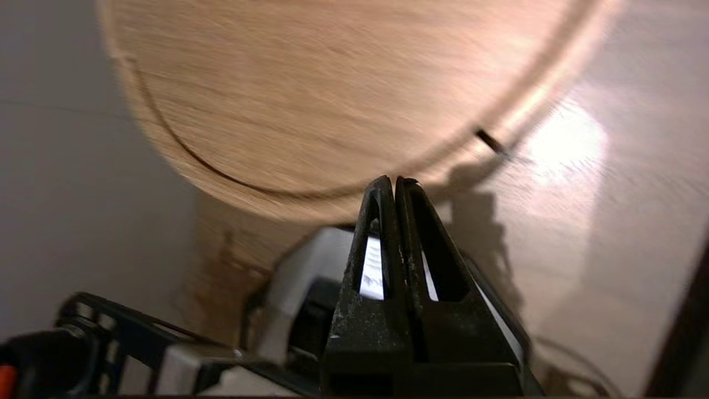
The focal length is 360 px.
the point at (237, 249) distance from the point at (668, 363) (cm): 105
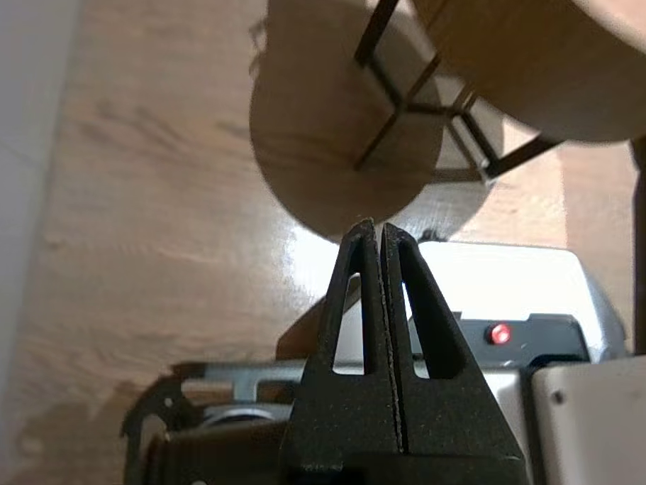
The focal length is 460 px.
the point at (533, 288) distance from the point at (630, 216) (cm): 59
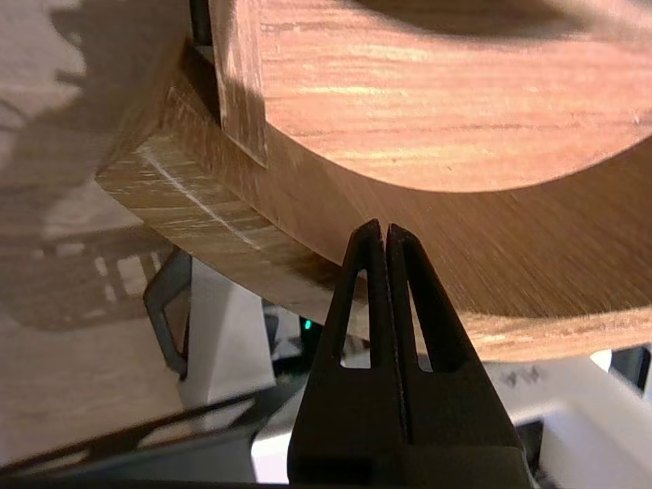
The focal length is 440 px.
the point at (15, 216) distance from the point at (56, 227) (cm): 6
